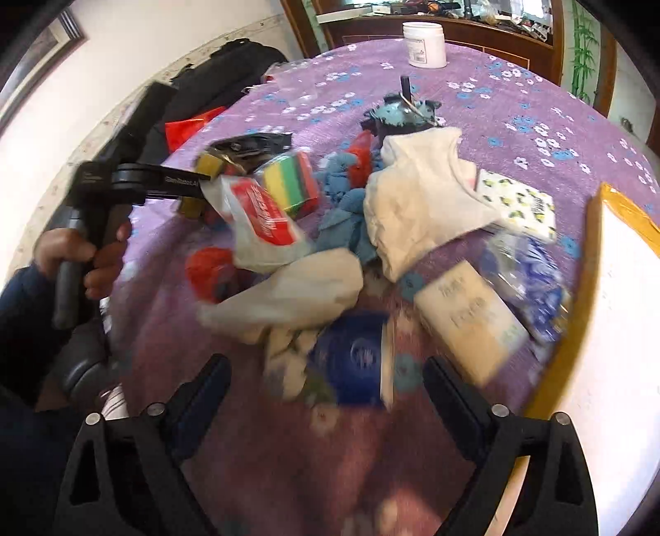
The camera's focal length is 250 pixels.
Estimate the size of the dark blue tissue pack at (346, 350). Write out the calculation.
Real size ≈ 5.7 cm
Edges: (344, 406), (349, 312)
Apparent size = √((349 - 344)² + (406 - 312)²) = 94 px
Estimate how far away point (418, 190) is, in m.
0.156
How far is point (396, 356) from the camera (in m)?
0.146
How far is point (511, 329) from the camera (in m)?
0.115
